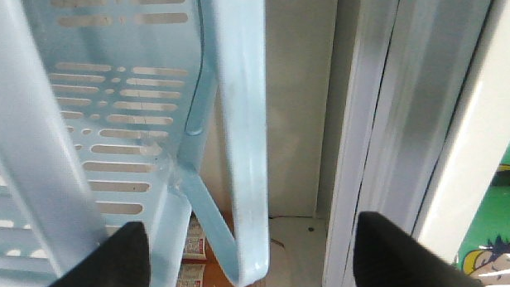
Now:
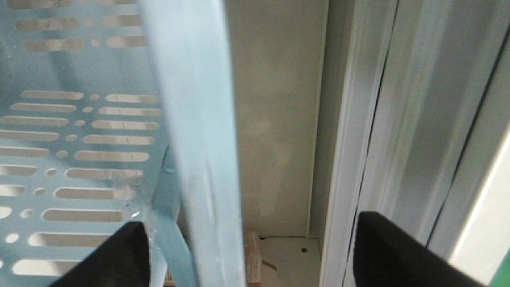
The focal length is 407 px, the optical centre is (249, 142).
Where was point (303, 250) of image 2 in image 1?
[310, 229]
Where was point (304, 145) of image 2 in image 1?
[314, 128]
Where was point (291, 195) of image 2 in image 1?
[300, 177]
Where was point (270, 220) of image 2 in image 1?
[279, 201]
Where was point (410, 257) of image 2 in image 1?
on the gripper
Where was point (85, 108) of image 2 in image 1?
[113, 78]
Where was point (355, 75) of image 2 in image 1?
[363, 54]
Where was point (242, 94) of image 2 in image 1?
hidden
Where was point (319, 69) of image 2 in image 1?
[331, 54]
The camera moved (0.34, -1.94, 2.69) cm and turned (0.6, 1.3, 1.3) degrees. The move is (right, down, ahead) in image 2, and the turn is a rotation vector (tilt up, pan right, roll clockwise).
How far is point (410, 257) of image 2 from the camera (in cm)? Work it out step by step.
Match in image 1: it moves with the camera, so can't triangulate
Estimated depth ~ 9.0 cm
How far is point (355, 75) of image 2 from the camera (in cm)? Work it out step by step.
Match in image 1: (363, 54)
Lens distortion: small
Without the rotation = (363, 54) rotated by (-0.6, -1.3, -1.3) degrees = (351, 57)
Disparity in y = 57 - 75 = -18 px
Pixels from centre = 57 - 142 = -85 px
Depth = (focal length * move down - pixels from centre * move ahead) / disparity = (407 * (-1.94) - (-85) * 2.69) / (-18) = (-789.58 - (-228.65)) / (-18) = -560.93 / (-18) = 31.2 cm
